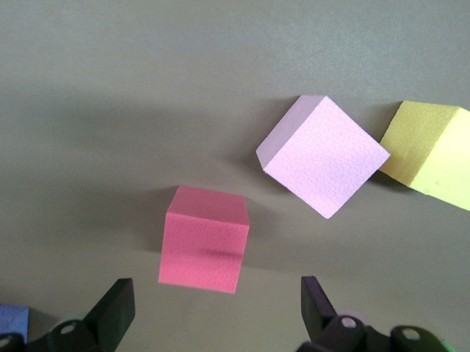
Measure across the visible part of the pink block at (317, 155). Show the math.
Actual span ≈ 5.9 cm
Edges: (287, 188), (351, 119)
Span in pixels = √((351 − 287)² + (188 − 119)²) = 94 px
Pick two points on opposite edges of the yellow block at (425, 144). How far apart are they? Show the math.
Actual span ≈ 6.6 cm
Edges: (425, 103), (425, 193)
Span in pixels = 193 − 103 = 90 px
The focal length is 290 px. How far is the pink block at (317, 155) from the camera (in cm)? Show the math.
Distance = focal length × actual span / span in pixels = 290 × 5.9 / 94 = 18.2 cm
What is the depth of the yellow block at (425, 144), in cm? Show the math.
Distance = focal length × actual span / span in pixels = 290 × 6.6 / 90 = 21.3 cm
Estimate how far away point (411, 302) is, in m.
0.298
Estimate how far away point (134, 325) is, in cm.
29.9
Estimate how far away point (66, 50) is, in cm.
21.7
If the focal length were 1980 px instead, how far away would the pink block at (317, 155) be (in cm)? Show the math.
Distance = focal length × actual span / span in pixels = 1980 × 5.9 / 94 = 124.3 cm
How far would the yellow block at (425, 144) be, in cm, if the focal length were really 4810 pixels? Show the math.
Distance = focal length × actual span / span in pixels = 4810 × 6.6 / 90 = 352.7 cm
